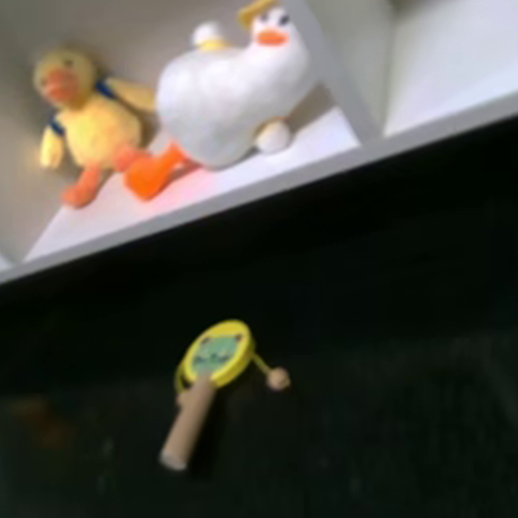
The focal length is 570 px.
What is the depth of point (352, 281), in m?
0.367
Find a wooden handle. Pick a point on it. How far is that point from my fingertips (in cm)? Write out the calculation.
Where the fingertips would meet: at (233, 412), depth: about 9.7 cm
Wooden handle: at (177, 449), depth: about 31.7 cm
Forward = object depth - fingertip depth = 31.7 - 9.7 = 22.0 cm
Right of the fingertips: about -3.0 cm
Down from the fingertips: about 9.9 cm
Distance = sqrt(forward^2 + right^2 + down^2) = sqrt(22.0^2 + (-3.0)^2 + 9.9^2) = 24.3 cm
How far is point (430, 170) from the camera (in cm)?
40.5
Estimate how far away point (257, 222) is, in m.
0.483
